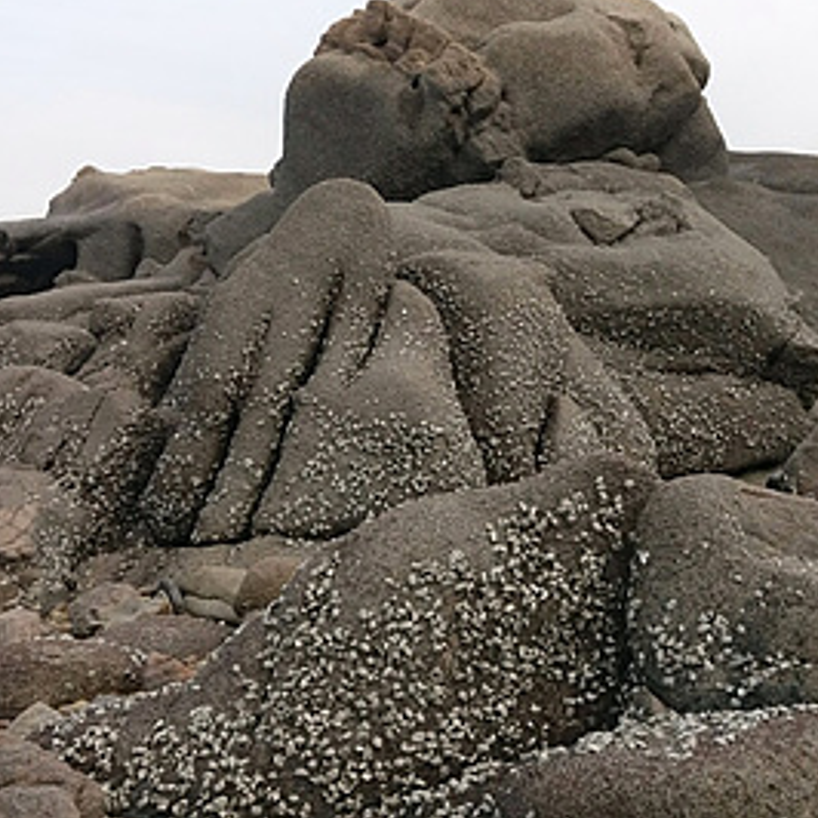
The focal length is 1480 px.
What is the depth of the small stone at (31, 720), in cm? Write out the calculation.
Opposite edges: (11, 734), (53, 707)
True span ≈ 22.3 cm
Span in the image = √((53 - 11)² + (734 - 707)²) = 50 px
Depth = focal length · true span / span in the image = 1480 · 22.3 / 50 = 660.1 cm
